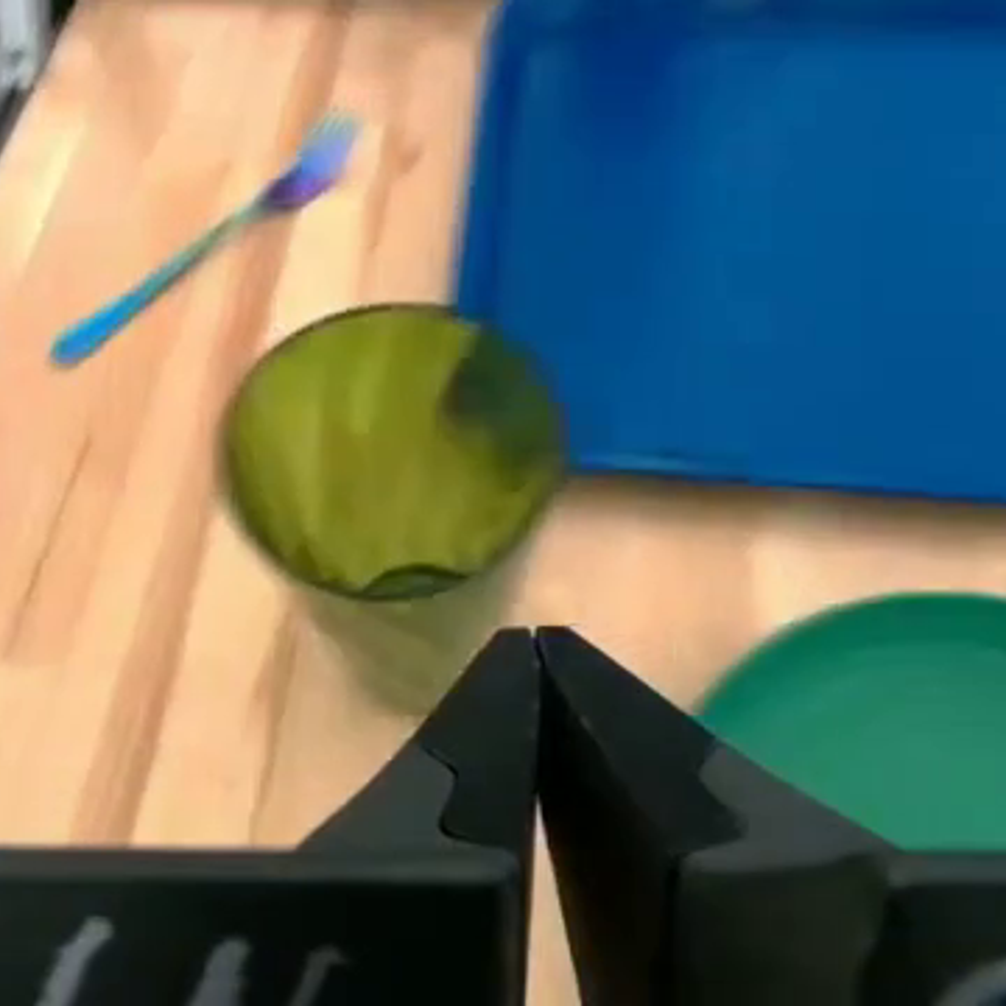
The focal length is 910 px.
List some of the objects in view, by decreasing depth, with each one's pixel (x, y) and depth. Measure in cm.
blue spoon: [322, 157]; 48.6 cm
green cup: [398, 465]; 28.2 cm

